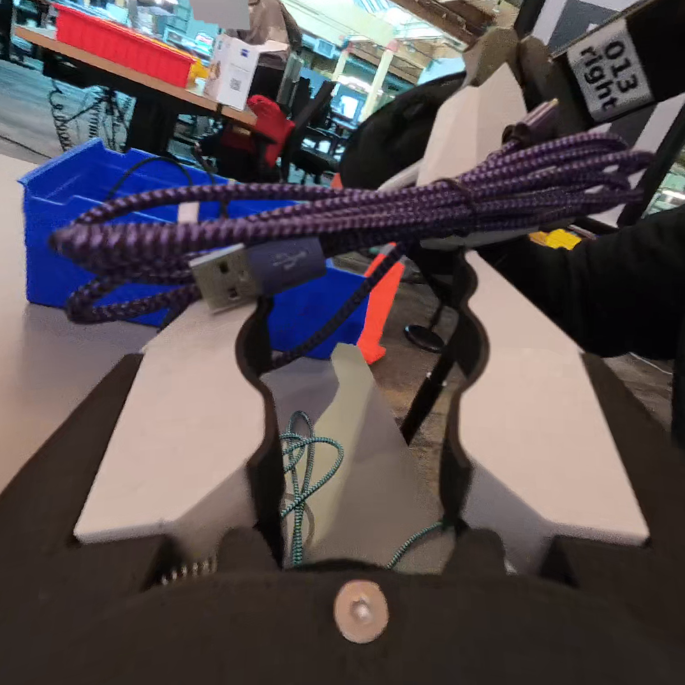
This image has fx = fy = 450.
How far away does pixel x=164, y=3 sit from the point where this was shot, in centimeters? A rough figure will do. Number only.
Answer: 294
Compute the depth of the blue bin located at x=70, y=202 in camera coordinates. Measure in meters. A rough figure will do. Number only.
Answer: 0.33
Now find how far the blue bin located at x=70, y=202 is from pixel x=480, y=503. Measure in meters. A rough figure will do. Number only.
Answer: 0.36
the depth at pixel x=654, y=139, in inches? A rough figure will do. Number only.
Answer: 20
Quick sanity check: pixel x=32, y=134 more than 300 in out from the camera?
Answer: nope
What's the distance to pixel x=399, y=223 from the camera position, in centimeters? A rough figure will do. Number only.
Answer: 11
